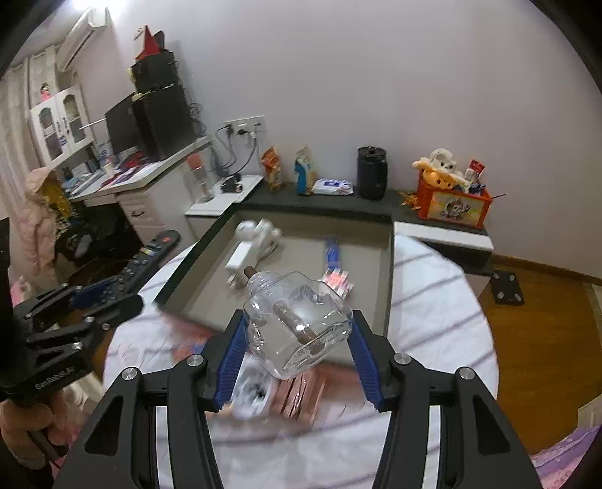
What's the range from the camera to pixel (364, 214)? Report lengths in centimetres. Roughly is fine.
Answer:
34 centimetres
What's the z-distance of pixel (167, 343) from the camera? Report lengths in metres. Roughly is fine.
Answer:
0.27 metres
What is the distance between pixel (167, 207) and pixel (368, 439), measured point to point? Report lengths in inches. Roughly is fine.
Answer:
45 inches
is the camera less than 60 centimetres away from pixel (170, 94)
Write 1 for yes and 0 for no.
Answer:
0
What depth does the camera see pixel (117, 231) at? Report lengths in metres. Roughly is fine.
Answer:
1.34 metres
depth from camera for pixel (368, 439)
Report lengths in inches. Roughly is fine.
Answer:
7 inches
